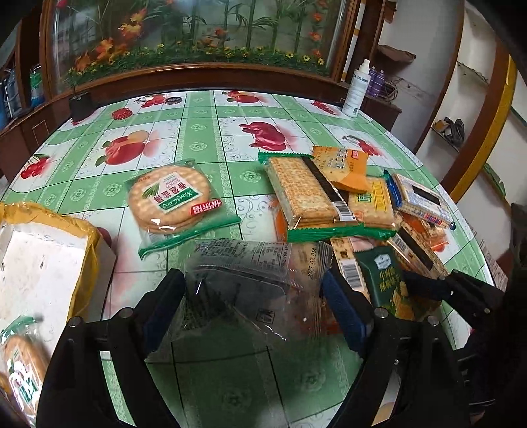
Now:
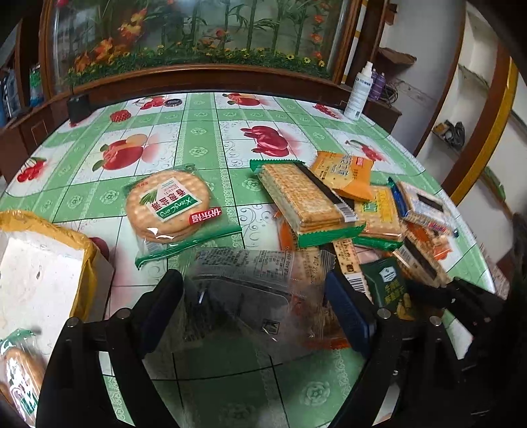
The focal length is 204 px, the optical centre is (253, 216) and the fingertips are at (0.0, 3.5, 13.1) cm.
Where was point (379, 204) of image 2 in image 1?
[374, 195]
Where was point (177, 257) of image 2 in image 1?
[178, 248]
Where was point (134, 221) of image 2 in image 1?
[137, 213]
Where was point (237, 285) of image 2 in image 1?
[234, 275]
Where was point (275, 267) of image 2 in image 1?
[272, 258]
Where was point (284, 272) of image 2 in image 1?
[281, 262]
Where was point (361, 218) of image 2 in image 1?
[355, 208]
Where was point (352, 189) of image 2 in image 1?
[348, 181]
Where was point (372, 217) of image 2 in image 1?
[366, 207]
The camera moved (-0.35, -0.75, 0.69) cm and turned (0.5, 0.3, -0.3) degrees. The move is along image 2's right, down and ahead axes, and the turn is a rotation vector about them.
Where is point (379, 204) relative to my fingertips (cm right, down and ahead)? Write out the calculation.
Same point in image 1: (374, 195)
Lens distortion: too large to triangulate
Depth ≈ 17.4 cm
Right of the camera ≈ 12.6 cm
Down from the camera ≈ -1.1 cm
Offset = (right, down, depth) - fingertips = (12.6, -1.1, 17.4) - (0.0, 3.5, 13.1) = (12.6, -4.6, 4.3) cm
Would the fingertips close on that exact spot? no
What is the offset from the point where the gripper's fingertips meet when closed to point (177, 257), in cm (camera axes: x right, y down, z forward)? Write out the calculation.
Same point in image 1: (178, 248)
Lens distortion: too large to triangulate
Depth ≈ 14.1 cm
Right of the camera ≈ -5.6 cm
Down from the camera ≈ 3.1 cm
Offset = (right, down, depth) - fingertips = (-5.6, 3.1, 14.1) - (0.0, 3.5, 13.1) = (-5.6, -0.4, 1.0) cm
Would the fingertips close on that exact spot? no
